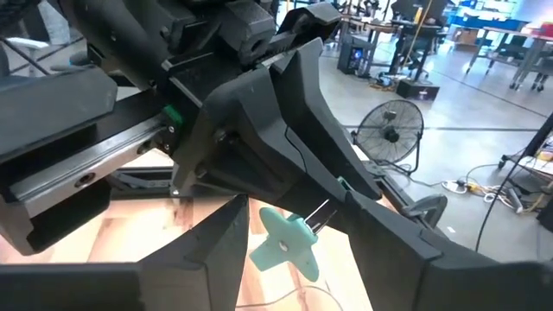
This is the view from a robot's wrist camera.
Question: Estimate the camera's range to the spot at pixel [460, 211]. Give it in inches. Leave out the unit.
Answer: 75.5

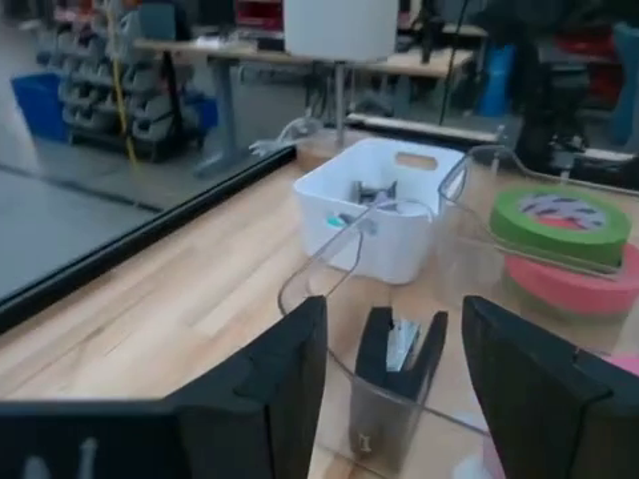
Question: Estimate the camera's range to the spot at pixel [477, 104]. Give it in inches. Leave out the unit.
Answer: 136.8

